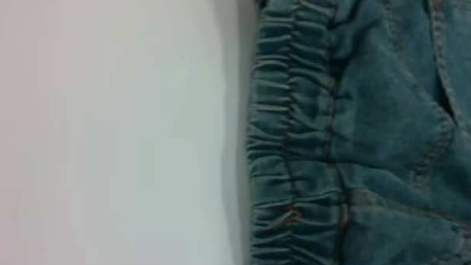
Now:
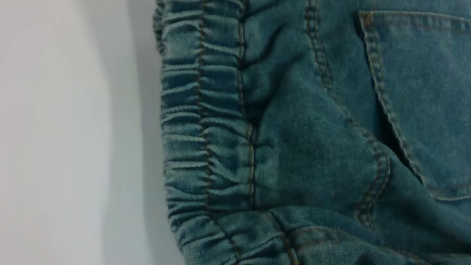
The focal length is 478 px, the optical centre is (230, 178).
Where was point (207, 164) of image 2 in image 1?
[288, 109]
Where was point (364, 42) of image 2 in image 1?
[430, 20]
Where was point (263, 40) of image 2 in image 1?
[349, 4]
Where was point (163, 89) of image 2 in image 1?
[260, 37]
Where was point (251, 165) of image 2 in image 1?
[329, 114]
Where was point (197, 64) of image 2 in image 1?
[293, 19]
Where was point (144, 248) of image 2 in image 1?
[233, 175]
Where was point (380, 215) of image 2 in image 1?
[432, 179]
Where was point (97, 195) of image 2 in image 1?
[198, 123]
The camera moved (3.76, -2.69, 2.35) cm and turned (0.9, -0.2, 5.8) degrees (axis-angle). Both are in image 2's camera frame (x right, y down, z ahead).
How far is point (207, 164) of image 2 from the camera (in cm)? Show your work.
Match in image 1: (288, 109)
Lens distortion: small
Without the rotation = (288, 109) rotated by (-0.9, 0.2, -5.8) degrees = (283, 111)
Shift in x = 283 - 207 = 76 px
Pixels from centre = 283 - 230 = 53 px
Depth = (focal length * move right - pixels from centre * move ahead) / shift = (478 * 3.76 - 53 * 2.35) / 76 = (1797.28 - 124.55) / 76 = 1672.73 / 76 = 22.0 cm
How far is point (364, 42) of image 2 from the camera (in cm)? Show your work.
Match in image 1: (430, 20)
Lens distortion: small
Without the rotation = (430, 20) rotated by (-0.9, 0.2, -5.8) degrees = (414, 9)
Shift in x = 414 - 364 = 50 px
Pixels from centre = 414 - 230 = 184 px
Depth = (focal length * move right - pixels from centre * move ahead) / shift = (478 * 3.76 - 184 * 2.35) / 50 = (1797.28 - 432.4) / 50 = 1364.88 / 50 = 27.3 cm
